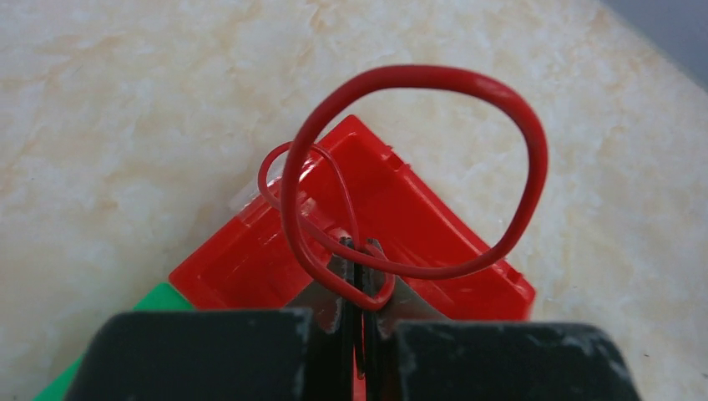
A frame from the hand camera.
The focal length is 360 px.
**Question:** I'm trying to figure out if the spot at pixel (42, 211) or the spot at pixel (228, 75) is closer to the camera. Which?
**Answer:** spot at pixel (42, 211)

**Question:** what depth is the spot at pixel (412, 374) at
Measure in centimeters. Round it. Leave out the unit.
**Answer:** 3

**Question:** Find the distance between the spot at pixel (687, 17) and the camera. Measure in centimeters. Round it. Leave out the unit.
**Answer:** 41

